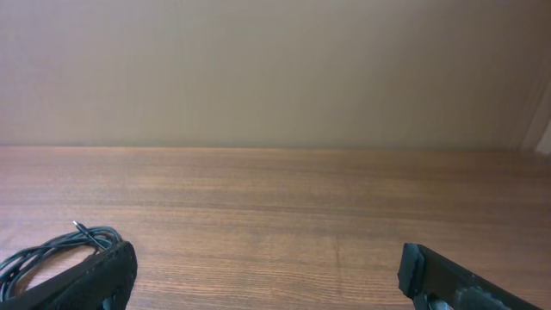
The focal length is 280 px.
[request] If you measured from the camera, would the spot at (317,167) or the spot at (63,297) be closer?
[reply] spot at (63,297)
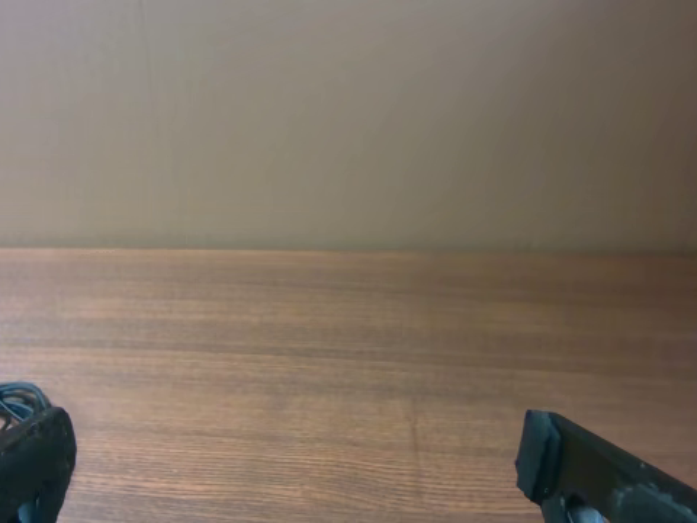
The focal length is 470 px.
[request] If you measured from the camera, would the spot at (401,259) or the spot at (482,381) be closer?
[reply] spot at (482,381)
